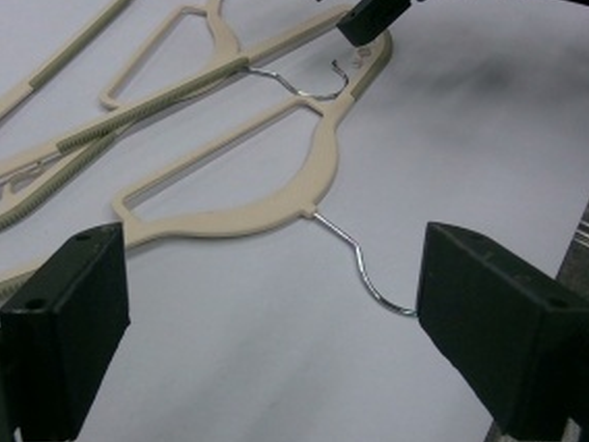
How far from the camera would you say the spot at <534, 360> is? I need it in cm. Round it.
8
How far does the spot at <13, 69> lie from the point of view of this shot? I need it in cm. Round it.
29
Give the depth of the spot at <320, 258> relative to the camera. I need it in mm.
226
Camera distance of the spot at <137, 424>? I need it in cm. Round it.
16
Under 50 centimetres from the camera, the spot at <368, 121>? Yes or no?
yes
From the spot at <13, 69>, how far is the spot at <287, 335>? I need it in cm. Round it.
27
